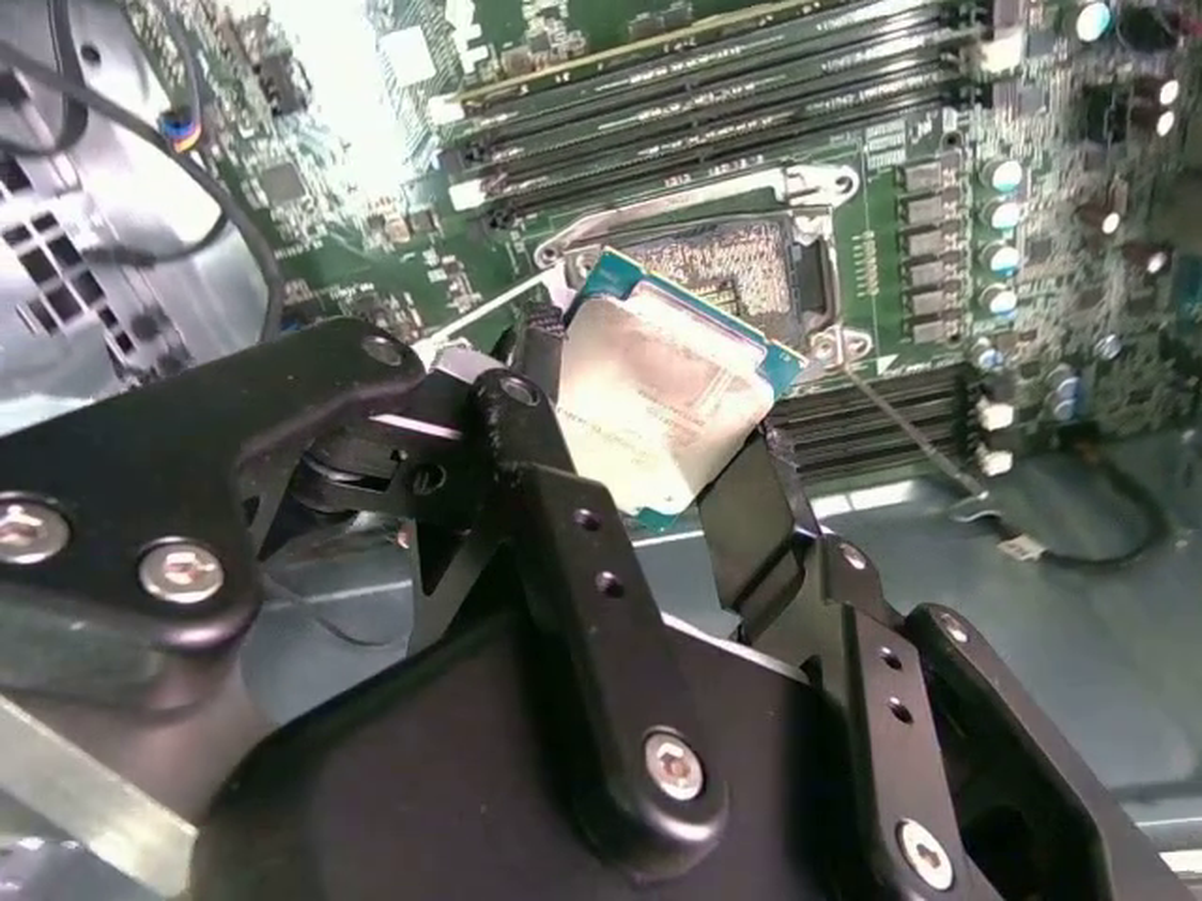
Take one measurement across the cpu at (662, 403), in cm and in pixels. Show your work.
Physical size ≈ 4.1 cm
Edge pixels: (562, 345), (739, 448)
Size in the image = √((739 - 562)² + (448 - 345)²) = 205 px
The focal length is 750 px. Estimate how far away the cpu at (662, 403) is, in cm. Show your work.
Depth = focal length × physical size / size in the image = 750 × 4.1 / 205 = 15.0 cm
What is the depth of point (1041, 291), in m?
0.243
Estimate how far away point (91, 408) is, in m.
0.070
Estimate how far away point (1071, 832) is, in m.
0.083
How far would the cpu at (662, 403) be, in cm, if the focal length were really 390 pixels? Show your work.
Depth = focal length × physical size / size in the image = 390 × 4.1 / 205 = 7.8 cm
